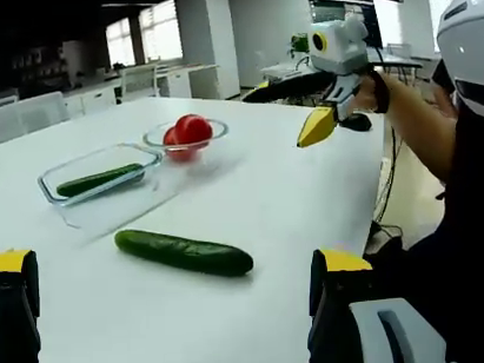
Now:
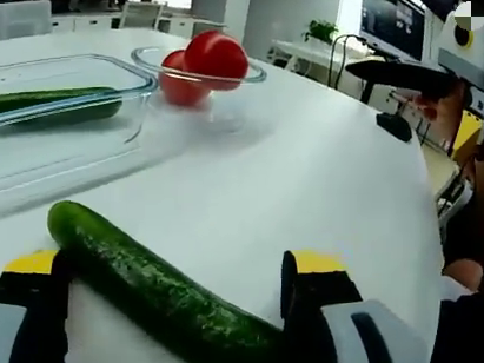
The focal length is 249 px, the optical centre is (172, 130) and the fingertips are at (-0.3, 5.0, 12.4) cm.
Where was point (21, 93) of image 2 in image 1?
[85, 177]
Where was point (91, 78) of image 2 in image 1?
[123, 160]
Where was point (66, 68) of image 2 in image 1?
[105, 157]
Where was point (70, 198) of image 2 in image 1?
[126, 226]
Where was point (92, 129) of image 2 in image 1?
[131, 189]
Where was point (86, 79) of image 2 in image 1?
[120, 161]
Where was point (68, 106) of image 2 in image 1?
[122, 180]
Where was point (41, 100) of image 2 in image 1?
[98, 179]
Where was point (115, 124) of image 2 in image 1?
[143, 183]
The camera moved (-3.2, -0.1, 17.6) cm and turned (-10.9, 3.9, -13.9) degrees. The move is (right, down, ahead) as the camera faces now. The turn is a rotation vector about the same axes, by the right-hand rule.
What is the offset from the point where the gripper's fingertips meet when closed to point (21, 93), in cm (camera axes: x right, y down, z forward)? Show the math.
Same point in image 1: (85, 177)
Lens distortion: too large to triangulate
Depth by eye ≈ 21.7 cm
Right of the camera ≈ -15.3 cm
Down from the camera ≈ -3.7 cm
Offset = (right, down, depth) - fingertips = (-15.3, -3.7, 21.7) - (-0.3, 5.0, 12.4) = (-15.0, -8.7, 9.3) cm
Would closing now pinch that exact spot? no
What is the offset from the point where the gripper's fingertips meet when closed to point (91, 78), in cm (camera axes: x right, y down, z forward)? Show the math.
Same point in image 1: (123, 160)
Lens distortion: too large to triangulate
Depth by eye ≈ 26.8 cm
Right of the camera ≈ -9.2 cm
Down from the camera ≈ -5.9 cm
Offset = (right, down, depth) - fingertips = (-9.2, -5.9, 26.8) - (-0.3, 5.0, 12.4) = (-8.9, -10.9, 14.4) cm
Would closing now pinch that exact spot? no
